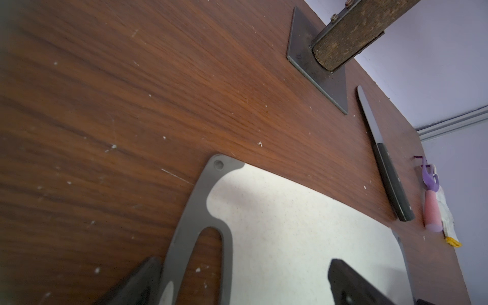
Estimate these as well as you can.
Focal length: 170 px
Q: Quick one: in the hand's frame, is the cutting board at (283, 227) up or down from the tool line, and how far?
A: down 2.8cm
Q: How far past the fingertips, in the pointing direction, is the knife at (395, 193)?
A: around 17.3cm
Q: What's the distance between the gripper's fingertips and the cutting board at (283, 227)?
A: around 6.6cm
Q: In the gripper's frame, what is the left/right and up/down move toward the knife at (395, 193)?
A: right 25.5cm; down 8.4cm
